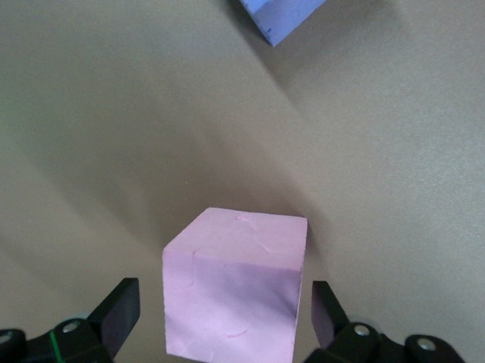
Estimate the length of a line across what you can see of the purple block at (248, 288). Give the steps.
Physical span ≈ 6.1 cm
Opposite edges: (163, 279), (299, 294)
Apparent span = √((299 - 163)² + (294 - 279)²) = 137 px
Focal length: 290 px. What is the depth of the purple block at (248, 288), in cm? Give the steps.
Distance from the camera = focal length × physical span / apparent span = 290 × 6.1 / 137 = 12.9 cm
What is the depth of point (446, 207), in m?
0.156
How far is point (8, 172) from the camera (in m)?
0.218
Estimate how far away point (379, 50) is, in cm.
14.5
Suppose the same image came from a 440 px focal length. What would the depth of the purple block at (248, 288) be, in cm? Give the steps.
Distance from the camera = focal length × physical span / apparent span = 440 × 6.1 / 137 = 19.6 cm
